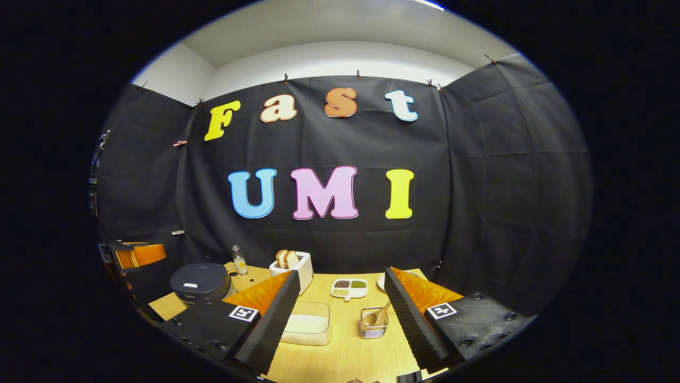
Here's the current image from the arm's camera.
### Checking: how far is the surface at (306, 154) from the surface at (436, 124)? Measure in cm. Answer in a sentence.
The surface at (306, 154) and the surface at (436, 124) are 97.7 centimetres apart.

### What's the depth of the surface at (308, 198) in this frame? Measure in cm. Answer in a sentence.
The distance from the camera to the surface at (308, 198) is 91.3 centimetres.

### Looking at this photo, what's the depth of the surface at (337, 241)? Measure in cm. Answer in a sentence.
The surface at (337, 241) sits 92.2 centimetres from the camera.

